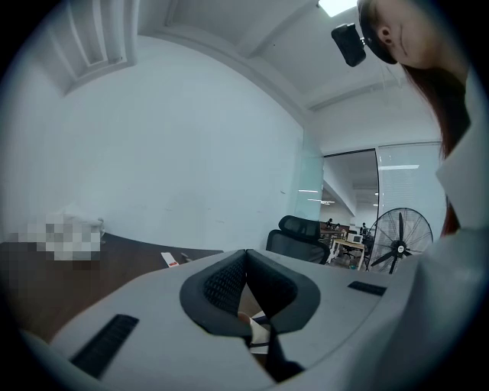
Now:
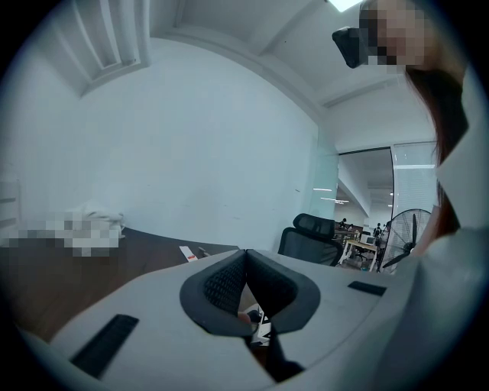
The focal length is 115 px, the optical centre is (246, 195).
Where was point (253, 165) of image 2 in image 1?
[237, 167]
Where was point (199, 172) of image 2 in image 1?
[180, 174]
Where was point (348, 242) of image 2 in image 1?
[336, 241]
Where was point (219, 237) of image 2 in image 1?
[203, 241]
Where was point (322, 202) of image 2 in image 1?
[308, 203]
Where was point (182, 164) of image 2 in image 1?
[164, 166]
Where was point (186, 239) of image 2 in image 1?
[167, 245]
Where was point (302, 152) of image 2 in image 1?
[288, 154]
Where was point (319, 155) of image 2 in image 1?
[304, 157]
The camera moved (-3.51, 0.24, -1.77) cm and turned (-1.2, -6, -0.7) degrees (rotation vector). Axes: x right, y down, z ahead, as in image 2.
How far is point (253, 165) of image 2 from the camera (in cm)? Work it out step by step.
Same point in image 1: (237, 167)
Lens distortion: small
Corrected for the turn = (237, 167) rotated by (1.2, 6, 0.7) degrees = (249, 164)
Shift in x = 249 - 253 = -4 px, too small to triangulate
Depth ≈ 104.8 cm
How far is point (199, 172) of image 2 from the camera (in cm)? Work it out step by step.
Same point in image 1: (180, 174)
Lens distortion: too large to triangulate
Depth ≈ 82.8 cm
